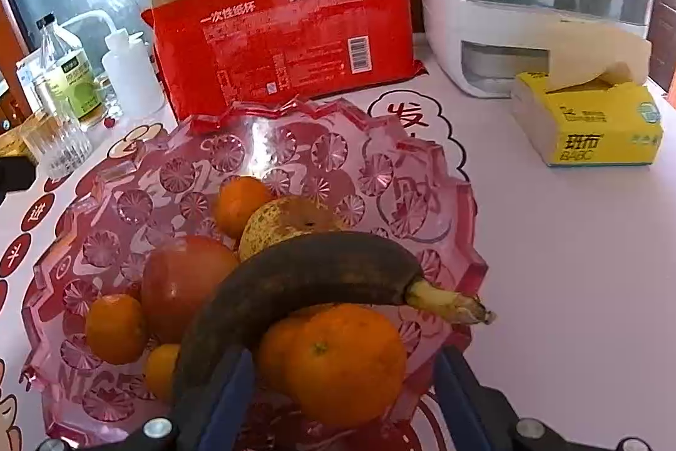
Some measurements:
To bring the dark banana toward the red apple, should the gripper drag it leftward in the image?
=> yes
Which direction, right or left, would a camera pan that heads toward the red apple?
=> left
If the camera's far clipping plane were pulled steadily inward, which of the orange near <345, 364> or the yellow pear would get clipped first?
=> the yellow pear
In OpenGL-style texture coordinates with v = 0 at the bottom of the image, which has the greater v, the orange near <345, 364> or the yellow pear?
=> the yellow pear
